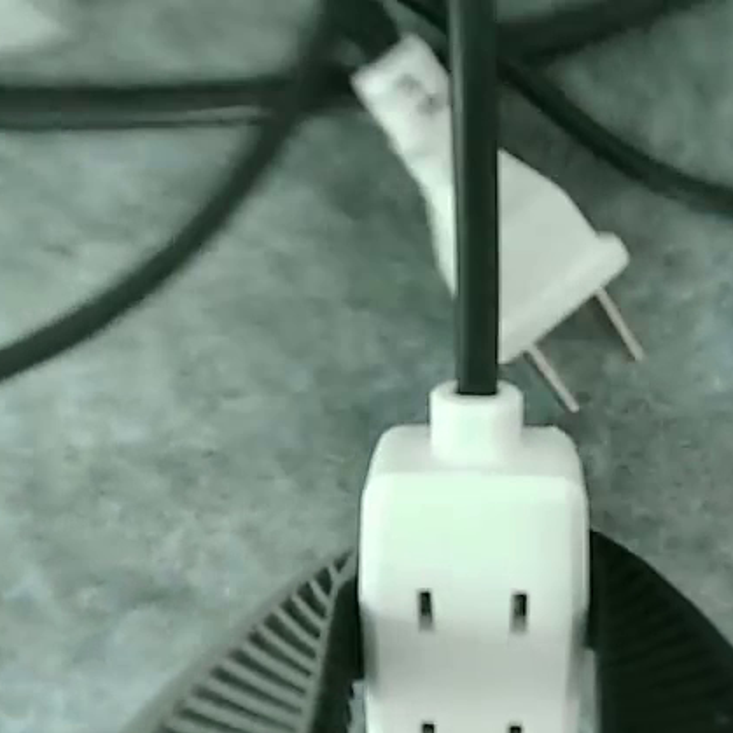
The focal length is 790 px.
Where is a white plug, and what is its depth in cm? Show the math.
Position in the image: (474, 525)
Edges: (359, 583), (586, 583)
Apparent span = 586 - 359 = 227 px
Actual span ≈ 2.9 cm
Depth = focal length * actual span / apparent span = 790 * 2.9 / 227 = 10.1 cm
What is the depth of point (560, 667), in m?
0.10
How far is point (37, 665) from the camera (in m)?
0.14
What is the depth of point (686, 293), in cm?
12.0
